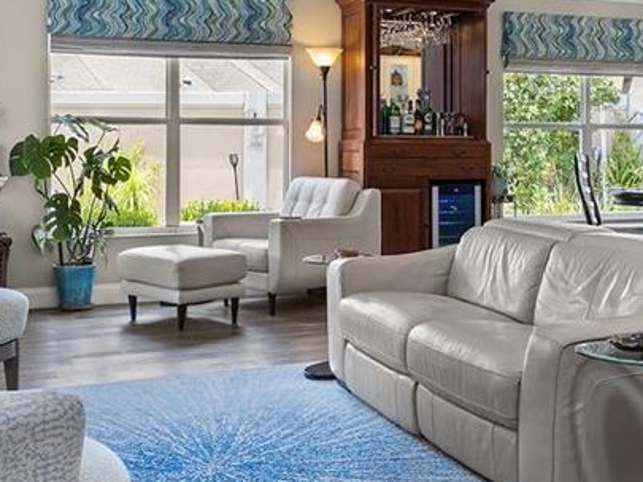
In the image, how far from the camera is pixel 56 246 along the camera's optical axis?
7.01m

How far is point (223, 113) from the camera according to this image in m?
7.55

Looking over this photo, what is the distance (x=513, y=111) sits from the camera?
842cm

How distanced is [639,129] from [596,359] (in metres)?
6.58

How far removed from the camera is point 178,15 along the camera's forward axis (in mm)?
7122

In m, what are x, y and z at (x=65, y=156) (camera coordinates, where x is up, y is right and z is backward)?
(0.57, -1.66, -6.75)

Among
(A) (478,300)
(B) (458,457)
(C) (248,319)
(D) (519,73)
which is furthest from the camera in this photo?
(D) (519,73)

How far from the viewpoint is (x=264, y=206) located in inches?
305

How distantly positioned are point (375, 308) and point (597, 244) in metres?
0.96

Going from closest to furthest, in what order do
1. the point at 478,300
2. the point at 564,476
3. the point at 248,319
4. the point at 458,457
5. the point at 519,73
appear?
the point at 564,476
the point at 458,457
the point at 478,300
the point at 248,319
the point at 519,73

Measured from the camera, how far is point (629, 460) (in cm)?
306

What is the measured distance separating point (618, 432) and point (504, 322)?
0.92 m

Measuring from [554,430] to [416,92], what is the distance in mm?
5205

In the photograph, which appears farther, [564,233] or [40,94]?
[40,94]

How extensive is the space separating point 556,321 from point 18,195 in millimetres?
4296

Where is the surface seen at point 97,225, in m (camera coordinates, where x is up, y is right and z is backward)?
(0.11, -1.50, -7.00)

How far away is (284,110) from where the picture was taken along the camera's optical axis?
24.9 ft

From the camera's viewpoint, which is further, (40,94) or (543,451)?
(40,94)

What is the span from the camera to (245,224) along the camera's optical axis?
23.7 ft

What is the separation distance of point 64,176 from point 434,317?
157 inches

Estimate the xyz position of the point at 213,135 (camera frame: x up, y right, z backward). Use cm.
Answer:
(79, -79, -755)

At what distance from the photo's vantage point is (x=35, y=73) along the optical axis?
692 centimetres

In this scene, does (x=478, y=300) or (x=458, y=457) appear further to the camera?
(x=478, y=300)
